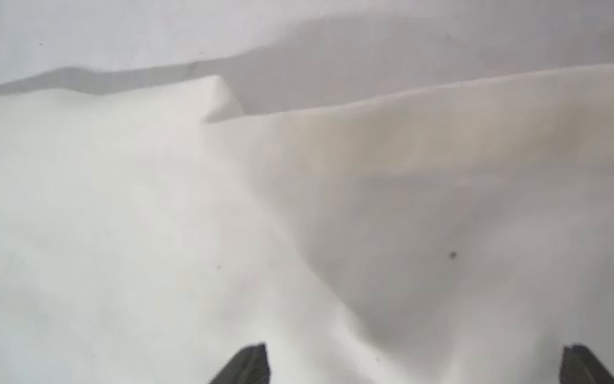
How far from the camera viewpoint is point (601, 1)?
9.0 centimetres

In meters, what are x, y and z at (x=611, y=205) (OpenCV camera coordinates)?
(0.074, 0.004, 0.097)

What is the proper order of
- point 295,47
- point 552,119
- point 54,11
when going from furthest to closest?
point 54,11
point 295,47
point 552,119

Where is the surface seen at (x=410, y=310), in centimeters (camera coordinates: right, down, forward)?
(2.8, 2.9, 12.2)

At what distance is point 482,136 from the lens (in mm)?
107

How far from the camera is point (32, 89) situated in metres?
0.156

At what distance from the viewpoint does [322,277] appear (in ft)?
0.427

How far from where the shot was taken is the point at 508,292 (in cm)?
11.1

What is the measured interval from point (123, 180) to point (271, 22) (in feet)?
0.203

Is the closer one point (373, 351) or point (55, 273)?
point (373, 351)

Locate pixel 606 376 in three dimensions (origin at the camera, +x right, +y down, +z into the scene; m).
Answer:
(0.054, 0.032, 0.077)

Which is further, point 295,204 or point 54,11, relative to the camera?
point 54,11

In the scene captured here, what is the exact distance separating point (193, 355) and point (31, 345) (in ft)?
0.178

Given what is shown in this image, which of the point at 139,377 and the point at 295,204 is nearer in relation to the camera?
the point at 295,204

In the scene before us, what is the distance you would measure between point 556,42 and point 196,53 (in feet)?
0.323

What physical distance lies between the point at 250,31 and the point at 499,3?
0.068 metres

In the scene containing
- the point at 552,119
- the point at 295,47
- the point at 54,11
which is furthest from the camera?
the point at 54,11

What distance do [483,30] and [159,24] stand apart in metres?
0.092

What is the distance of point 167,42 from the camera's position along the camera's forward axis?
0.136 metres

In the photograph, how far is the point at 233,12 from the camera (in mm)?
127

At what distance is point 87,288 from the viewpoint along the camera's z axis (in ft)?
0.517

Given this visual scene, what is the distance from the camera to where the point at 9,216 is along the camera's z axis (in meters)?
0.165
